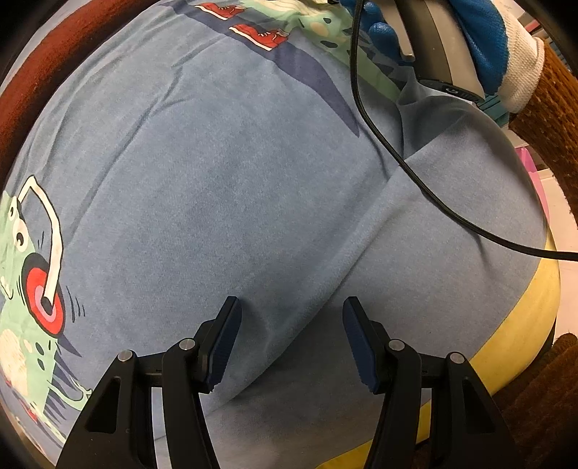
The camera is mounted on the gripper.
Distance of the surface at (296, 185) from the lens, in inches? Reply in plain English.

The depth is 9.6in.

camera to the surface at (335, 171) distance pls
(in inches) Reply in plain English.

Estimated at 10.0in.

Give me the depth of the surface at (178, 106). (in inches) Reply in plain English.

Maybe 8.3in.

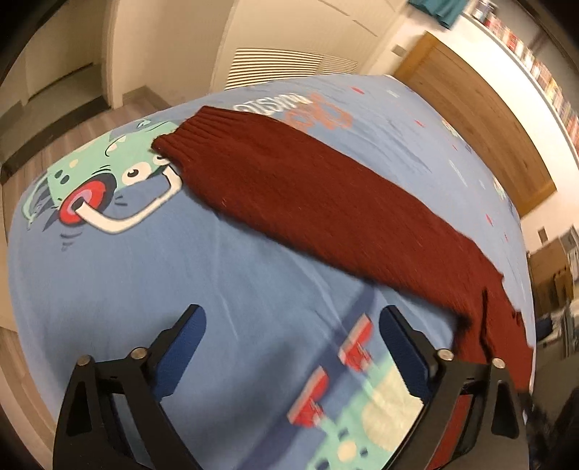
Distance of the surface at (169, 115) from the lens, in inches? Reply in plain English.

The depth is 8.1in.

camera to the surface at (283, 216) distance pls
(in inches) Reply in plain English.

Estimated at 6.9in.

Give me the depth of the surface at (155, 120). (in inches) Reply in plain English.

Maybe 7.7in.

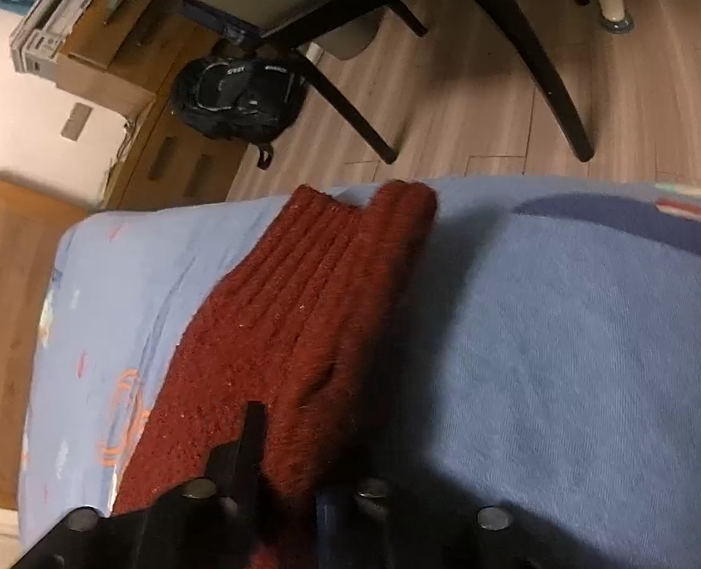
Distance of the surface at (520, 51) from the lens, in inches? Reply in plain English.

The depth is 16.5in.

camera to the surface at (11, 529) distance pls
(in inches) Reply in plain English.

Estimated at 43.5in.

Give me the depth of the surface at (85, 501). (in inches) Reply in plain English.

Maybe 12.2in.

